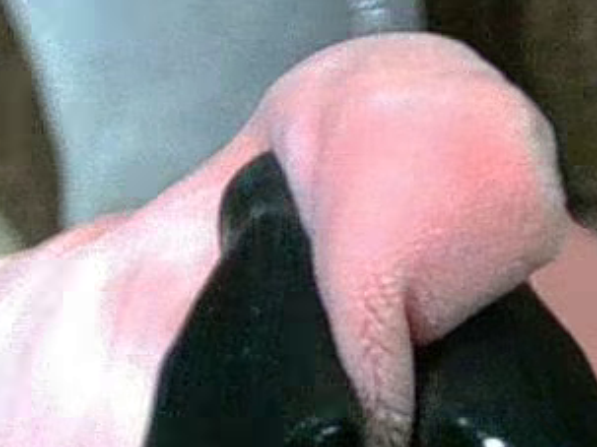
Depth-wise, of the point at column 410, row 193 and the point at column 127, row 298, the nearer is the point at column 410, row 193.
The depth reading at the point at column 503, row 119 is six centimetres.
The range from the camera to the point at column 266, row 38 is thirty-nine centimetres.
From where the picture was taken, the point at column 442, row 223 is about six centimetres away.
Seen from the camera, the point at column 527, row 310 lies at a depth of seven centimetres.
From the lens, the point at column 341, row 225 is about six centimetres away.
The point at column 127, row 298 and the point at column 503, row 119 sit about eight centimetres from each other.
